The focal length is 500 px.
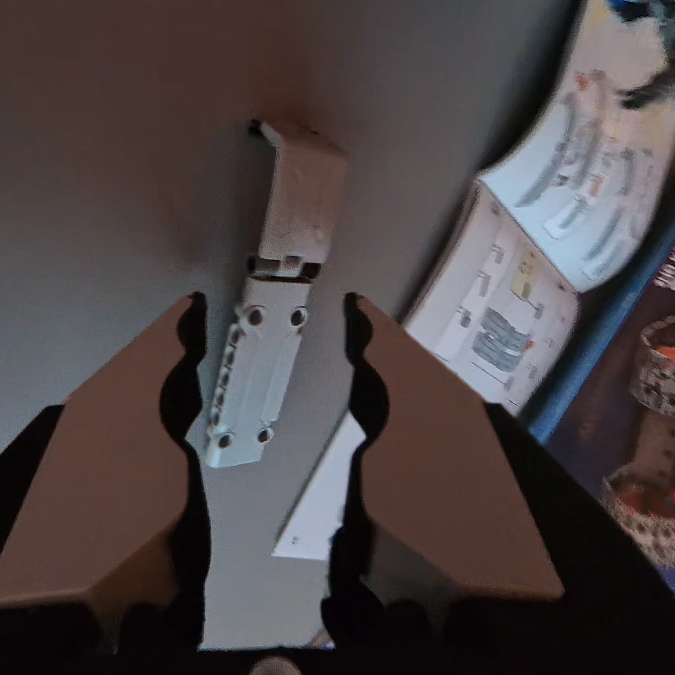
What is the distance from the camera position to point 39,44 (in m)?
0.111

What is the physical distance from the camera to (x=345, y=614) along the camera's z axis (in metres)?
0.256

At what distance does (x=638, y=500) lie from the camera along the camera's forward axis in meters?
0.256

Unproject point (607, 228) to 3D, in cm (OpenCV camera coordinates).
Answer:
(13.2, -5.4, 26.9)

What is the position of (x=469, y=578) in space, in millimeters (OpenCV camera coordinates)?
(16, 31, 66)

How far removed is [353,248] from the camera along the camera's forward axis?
19.2 centimetres

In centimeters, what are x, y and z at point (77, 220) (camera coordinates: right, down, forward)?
(-7.2, -3.2, 12.8)

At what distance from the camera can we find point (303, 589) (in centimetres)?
23.9

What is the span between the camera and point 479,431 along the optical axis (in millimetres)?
90

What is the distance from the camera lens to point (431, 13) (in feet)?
0.589

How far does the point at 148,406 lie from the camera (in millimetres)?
89

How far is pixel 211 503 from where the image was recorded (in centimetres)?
18.8
